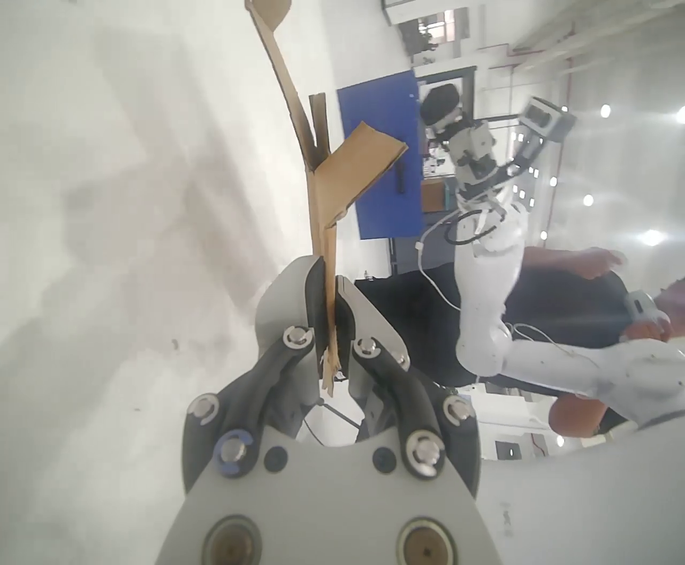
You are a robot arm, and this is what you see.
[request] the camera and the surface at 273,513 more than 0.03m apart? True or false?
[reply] true
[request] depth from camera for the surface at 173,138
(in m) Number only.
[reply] 0.17
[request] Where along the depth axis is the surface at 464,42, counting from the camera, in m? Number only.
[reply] 5.11
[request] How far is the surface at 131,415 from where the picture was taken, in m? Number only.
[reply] 0.14
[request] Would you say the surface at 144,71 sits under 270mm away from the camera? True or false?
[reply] true
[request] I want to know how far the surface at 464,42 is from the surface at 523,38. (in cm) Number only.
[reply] 123
